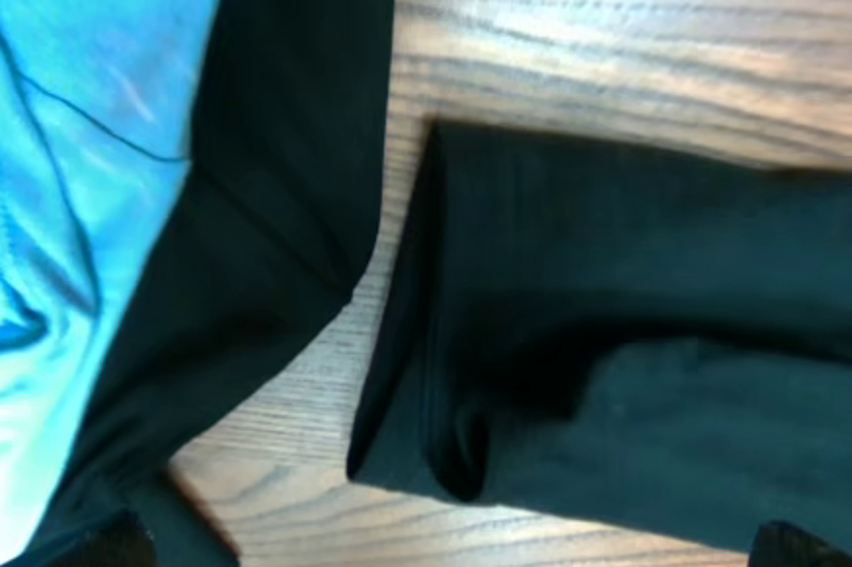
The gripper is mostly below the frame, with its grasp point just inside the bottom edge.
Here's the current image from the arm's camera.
Distance from the fingertips to the black garment at pixel (710, 347): 0.15 meters.
Right now, the light-blue garment at pixel (12, 73) is 0.15 meters from the gripper tips.
